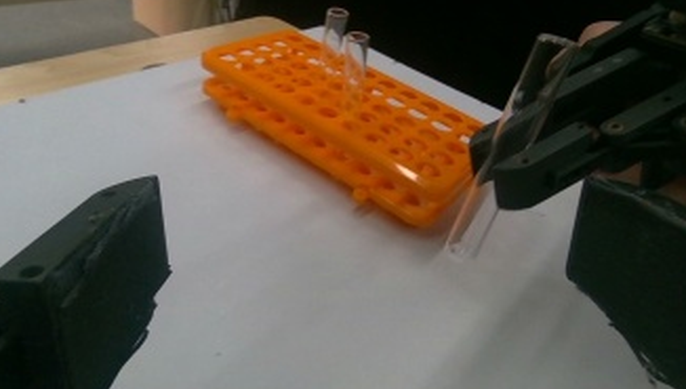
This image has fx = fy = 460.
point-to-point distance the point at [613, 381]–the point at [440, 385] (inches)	4.3
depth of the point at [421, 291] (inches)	11.8
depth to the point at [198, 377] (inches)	8.7
